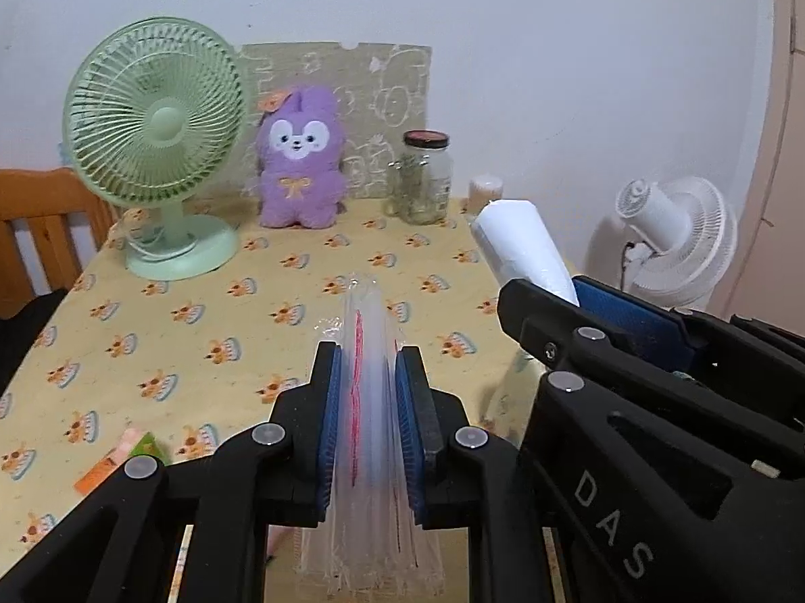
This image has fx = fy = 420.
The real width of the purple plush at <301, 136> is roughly 12.4 cm.
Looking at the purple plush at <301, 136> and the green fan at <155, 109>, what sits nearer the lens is the green fan.
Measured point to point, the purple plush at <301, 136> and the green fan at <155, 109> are 26.8 cm apart.
